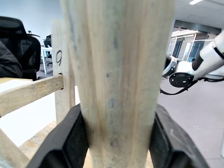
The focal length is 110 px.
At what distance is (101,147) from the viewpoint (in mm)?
74

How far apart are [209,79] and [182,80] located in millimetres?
80

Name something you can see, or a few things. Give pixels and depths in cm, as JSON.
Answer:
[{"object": "leg", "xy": [117, 70], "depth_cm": 5.5}]

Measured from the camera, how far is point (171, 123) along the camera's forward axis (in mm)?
60

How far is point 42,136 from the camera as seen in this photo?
0.24 meters

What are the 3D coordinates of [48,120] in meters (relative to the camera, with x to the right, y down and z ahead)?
(-0.187, 0.078, 0.297)

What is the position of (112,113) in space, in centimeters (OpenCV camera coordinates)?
(-0.1, 1.2, 6.2)

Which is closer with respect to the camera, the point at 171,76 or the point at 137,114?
the point at 137,114

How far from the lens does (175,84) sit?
0.38 m

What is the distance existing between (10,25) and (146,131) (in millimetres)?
1304

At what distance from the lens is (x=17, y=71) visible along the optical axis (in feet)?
2.38

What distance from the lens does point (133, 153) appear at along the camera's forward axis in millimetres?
74

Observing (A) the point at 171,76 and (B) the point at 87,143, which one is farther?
(A) the point at 171,76

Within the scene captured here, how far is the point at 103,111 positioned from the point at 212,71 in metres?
0.39

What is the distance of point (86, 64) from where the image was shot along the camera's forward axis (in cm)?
5.7

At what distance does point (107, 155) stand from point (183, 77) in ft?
1.21

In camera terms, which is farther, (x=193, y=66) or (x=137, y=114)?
(x=193, y=66)

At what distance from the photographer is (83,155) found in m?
0.07
